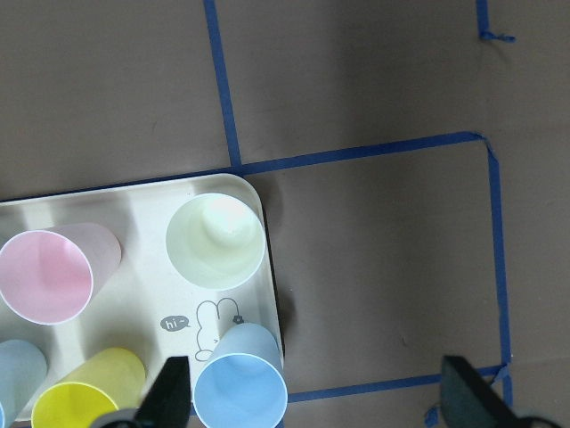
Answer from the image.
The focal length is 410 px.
**Of the left or right border of the picture, which does the tray at [149, 312] sit nearer to?**
left

**Suppose the photo fades out column by column, beginning on the right. Is the tray at [149, 312] gone before the middle of the picture?**
no

